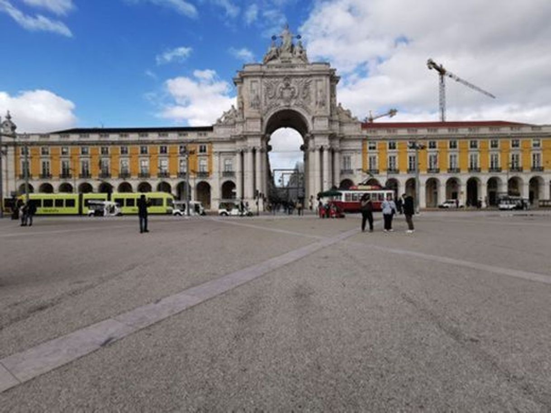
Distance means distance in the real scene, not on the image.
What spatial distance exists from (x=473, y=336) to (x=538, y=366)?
60 centimetres

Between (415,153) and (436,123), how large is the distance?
11457 millimetres

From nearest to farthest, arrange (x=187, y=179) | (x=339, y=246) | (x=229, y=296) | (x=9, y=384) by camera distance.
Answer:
(x=9, y=384)
(x=229, y=296)
(x=339, y=246)
(x=187, y=179)

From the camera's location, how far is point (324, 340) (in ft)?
10.2

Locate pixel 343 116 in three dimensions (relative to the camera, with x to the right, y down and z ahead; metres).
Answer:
(12.56, -16.57, 57.75)

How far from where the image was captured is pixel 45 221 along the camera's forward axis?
85.2 ft

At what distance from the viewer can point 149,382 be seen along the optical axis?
95.0 inches

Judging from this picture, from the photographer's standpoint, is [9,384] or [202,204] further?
[202,204]

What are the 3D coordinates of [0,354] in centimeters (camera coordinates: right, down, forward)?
(-252, 135, 287)

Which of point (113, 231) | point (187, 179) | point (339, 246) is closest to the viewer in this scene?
point (339, 246)

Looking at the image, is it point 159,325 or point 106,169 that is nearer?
point 159,325

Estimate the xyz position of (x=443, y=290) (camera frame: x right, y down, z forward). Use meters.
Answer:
(2.54, 1.28, 4.73)

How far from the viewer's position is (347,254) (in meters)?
8.13

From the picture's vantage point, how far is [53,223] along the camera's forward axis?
22.6 meters

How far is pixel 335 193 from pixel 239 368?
37.3 metres

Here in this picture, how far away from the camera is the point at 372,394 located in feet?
7.38

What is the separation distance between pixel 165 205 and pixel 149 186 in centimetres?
2089

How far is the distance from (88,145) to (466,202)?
70.8m

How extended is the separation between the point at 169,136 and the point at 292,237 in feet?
172

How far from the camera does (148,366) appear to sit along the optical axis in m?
2.65

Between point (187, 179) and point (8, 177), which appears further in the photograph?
point (8, 177)

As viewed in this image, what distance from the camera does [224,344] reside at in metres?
3.02

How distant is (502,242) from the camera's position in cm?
986
